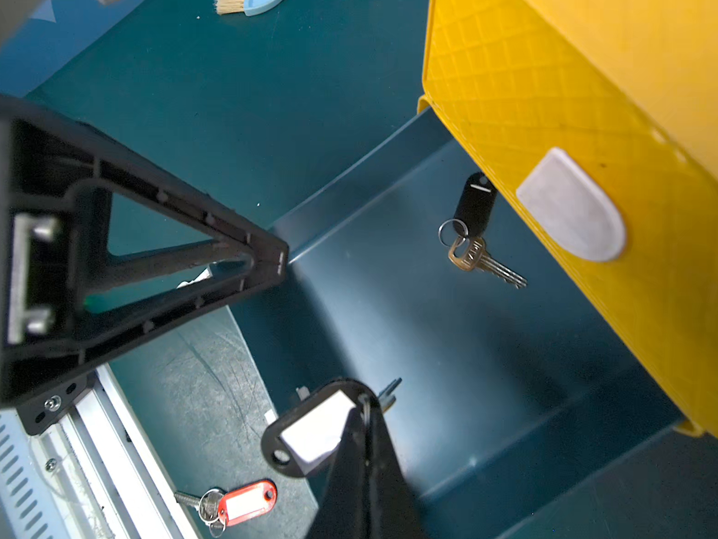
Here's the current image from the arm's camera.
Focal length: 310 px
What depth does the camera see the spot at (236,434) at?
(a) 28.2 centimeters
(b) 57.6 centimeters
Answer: a
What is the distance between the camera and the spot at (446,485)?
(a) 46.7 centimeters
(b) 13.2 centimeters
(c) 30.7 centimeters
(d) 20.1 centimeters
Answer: d
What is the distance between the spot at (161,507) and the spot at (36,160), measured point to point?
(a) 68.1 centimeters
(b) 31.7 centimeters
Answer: b
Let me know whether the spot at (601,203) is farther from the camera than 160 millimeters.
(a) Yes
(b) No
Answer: b
